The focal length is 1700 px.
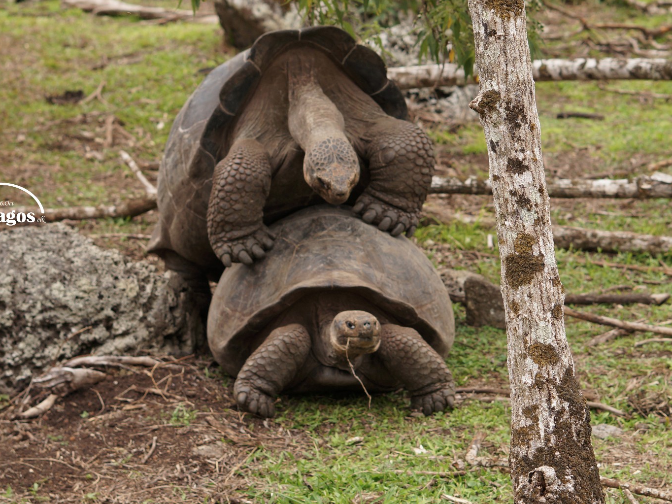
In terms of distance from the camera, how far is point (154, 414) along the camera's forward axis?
6940 mm

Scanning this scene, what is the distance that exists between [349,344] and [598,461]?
1108 millimetres

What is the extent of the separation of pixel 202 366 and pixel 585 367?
1.78 meters

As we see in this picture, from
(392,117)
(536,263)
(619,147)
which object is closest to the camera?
(536,263)

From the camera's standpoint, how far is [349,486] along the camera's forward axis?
573 centimetres

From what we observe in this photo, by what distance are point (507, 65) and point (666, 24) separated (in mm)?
16198

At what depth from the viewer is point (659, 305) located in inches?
366

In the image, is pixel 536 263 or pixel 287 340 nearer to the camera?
pixel 536 263

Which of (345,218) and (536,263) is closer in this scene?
(536,263)

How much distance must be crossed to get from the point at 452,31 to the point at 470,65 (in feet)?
0.89

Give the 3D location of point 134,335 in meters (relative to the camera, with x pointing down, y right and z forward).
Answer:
(0.38, -0.93, 7.85)

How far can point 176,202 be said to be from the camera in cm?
806

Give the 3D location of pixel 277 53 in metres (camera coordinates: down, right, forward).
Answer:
(-0.91, -0.27, 7.81)

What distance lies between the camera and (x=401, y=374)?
7034 millimetres

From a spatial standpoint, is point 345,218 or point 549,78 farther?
point 549,78

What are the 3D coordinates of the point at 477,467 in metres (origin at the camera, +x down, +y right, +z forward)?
(0.75, 0.49, 5.92)

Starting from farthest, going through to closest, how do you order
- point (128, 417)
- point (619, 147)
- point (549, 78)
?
point (619, 147)
point (549, 78)
point (128, 417)

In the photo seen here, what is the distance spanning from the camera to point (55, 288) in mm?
7528

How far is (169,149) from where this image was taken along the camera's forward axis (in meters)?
8.33

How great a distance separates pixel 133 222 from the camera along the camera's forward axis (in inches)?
449

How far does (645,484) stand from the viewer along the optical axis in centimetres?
560

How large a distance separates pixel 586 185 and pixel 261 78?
11.1ft

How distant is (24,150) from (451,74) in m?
3.53
